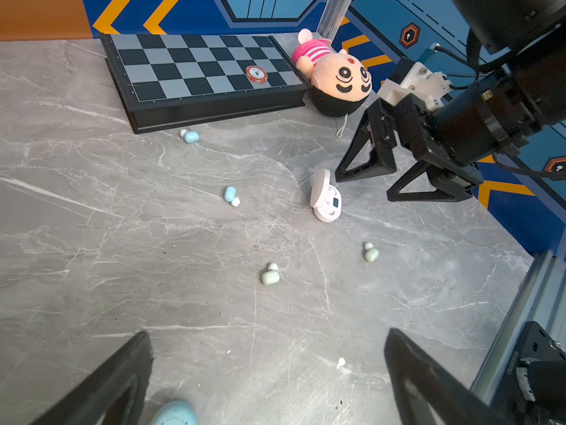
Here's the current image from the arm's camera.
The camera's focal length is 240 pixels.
Which side, left or right, should the arm veer to deliberately nudge the chessboard at x=186, y=79?
Left

Which side of the plush doll at x=338, y=75 do I put my fingers on to slide it farther from the gripper, right or left, in the camera view?
Left

